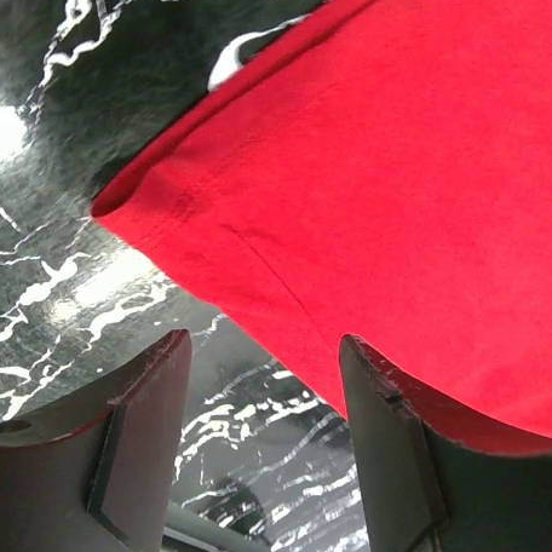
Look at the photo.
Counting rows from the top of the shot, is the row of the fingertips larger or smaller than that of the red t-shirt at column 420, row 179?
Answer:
larger
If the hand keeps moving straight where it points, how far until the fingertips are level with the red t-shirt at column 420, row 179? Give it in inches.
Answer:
4 inches
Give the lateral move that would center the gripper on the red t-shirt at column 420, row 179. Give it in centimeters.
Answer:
right by 8 centimeters
